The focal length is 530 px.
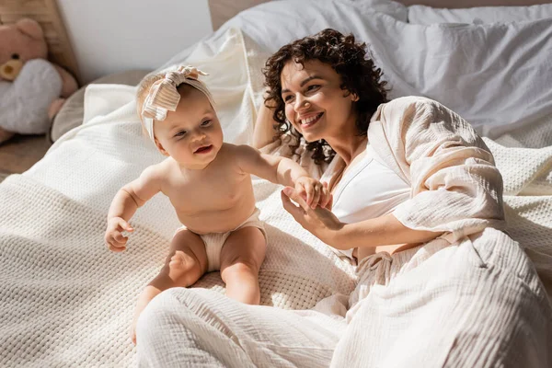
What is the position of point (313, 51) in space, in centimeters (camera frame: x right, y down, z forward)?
(10, -34, 136)

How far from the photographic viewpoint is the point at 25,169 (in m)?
2.40

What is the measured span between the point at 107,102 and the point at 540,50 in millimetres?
1535

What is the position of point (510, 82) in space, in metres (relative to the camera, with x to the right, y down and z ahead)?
(0.75, -0.33, 1.70)

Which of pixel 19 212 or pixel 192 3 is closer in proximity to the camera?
pixel 19 212

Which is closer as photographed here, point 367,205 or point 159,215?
point 367,205

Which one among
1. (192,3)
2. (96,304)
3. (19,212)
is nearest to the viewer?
(96,304)

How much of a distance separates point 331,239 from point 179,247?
402 mm

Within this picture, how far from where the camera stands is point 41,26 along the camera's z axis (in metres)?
2.63

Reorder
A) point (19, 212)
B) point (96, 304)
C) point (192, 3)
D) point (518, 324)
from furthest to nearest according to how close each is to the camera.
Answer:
point (192, 3) > point (19, 212) > point (96, 304) > point (518, 324)

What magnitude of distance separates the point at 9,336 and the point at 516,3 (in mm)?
2031

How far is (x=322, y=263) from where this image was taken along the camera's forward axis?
1.30m

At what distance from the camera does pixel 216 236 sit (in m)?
1.34

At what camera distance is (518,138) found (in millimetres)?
1610

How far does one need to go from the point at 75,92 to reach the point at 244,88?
1063mm

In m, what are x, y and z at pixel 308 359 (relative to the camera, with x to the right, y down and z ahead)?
(0.06, 0.32, 0.95)

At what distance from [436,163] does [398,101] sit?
0.23 metres

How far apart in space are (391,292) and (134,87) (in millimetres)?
1364

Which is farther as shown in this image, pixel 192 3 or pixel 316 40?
pixel 192 3

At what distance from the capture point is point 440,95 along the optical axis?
5.59 feet

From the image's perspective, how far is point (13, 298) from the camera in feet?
3.90

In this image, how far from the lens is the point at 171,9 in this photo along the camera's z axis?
95.7 inches

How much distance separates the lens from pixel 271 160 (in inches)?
50.9
